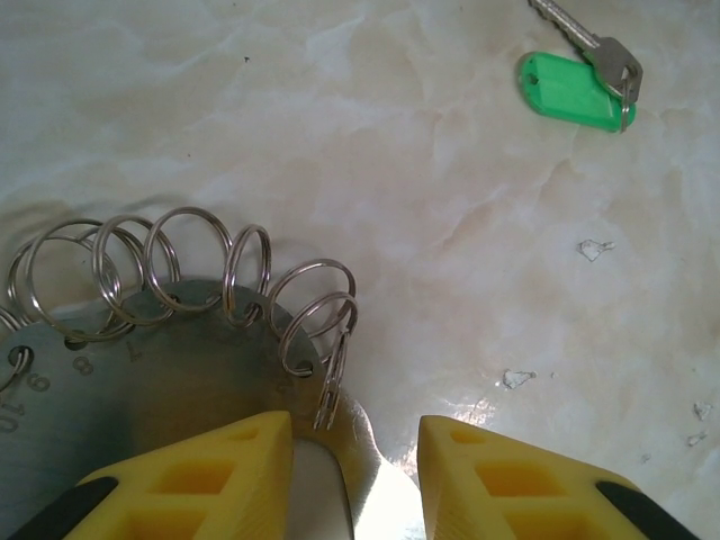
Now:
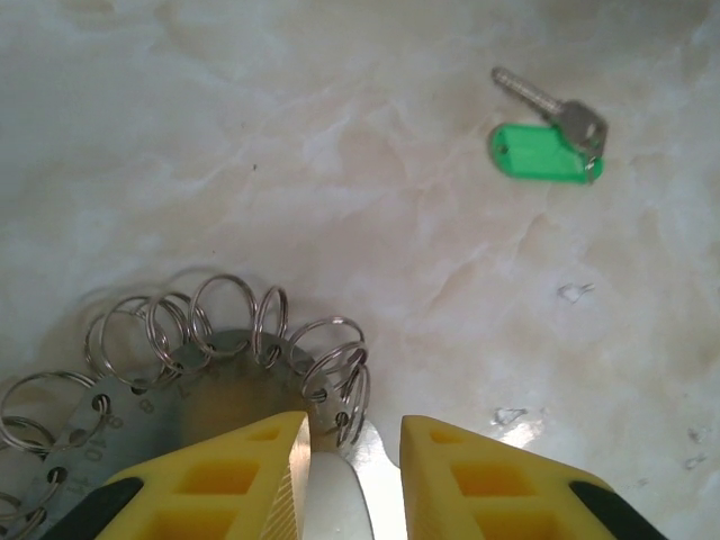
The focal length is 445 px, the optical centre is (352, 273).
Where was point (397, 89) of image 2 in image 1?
out of view
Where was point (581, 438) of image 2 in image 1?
[589, 407]
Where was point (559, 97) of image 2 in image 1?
[594, 31]
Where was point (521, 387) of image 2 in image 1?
[532, 348]
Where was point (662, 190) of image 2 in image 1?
[688, 150]
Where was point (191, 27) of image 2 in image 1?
out of view
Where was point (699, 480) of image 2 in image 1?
[698, 458]
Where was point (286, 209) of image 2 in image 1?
[282, 115]
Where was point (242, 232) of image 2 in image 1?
[226, 135]
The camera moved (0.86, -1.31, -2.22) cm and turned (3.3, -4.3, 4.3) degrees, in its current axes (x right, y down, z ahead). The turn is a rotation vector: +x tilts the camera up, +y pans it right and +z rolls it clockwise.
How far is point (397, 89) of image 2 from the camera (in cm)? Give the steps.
In image 1: out of view, so can't triangulate
Estimated depth ≈ 15.8 cm
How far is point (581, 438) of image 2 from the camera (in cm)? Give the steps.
In image 1: (589, 407)
Lens distortion: small
Corrected for the turn = (589, 407) rotated by (-3.3, 4.3, -4.3) degrees = (650, 422)
Parallax in x = 650 - 581 = 69 px
Pixels from centre = 650 - 352 = 298 px
Depth = (focal length * move right - pixels from centre * move ahead) / parallax = (445 * 0.86 - 298 * (-2.22)) / 69 = (382.7 - (-661.56)) / 69 = 1044.26 / 69 = 15.1 cm
